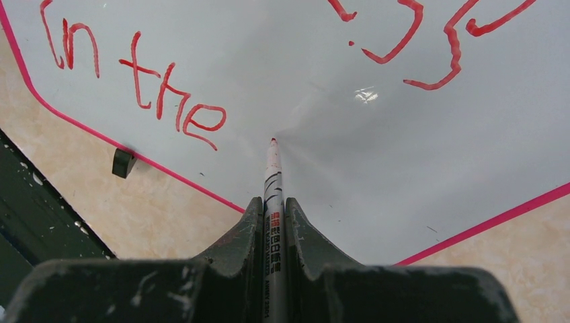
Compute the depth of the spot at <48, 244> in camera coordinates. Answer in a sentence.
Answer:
The z-distance from the camera to the spot at <48, 244> is 11.6 inches.
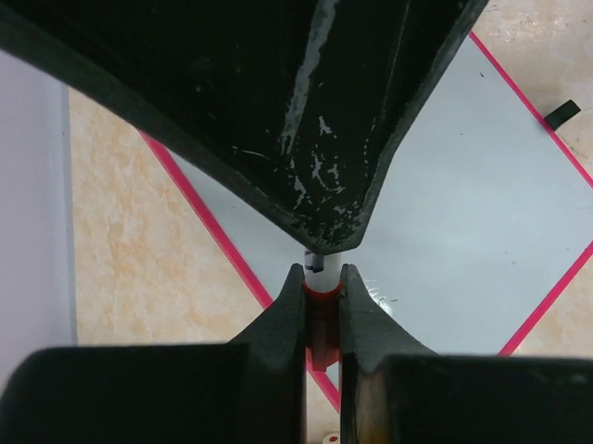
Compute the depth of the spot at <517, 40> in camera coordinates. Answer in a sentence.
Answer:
The z-distance from the camera to the spot at <517, 40> is 13.3 inches.
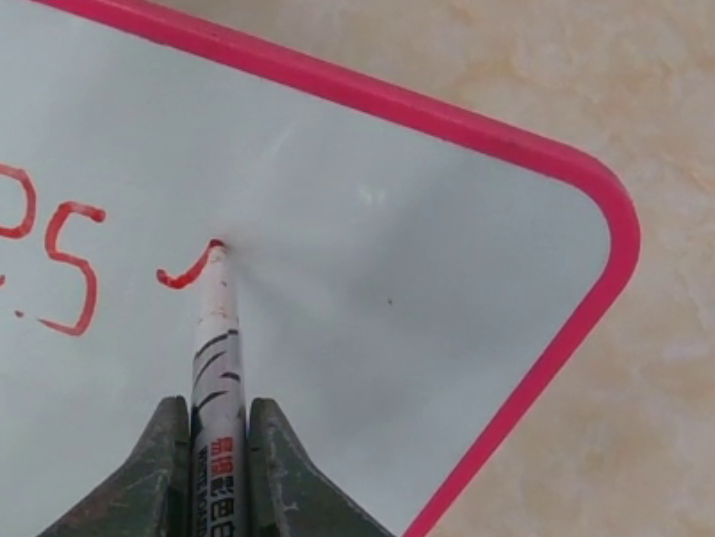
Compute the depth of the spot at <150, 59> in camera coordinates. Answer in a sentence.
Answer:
The z-distance from the camera to the spot at <150, 59> is 6.3 inches.
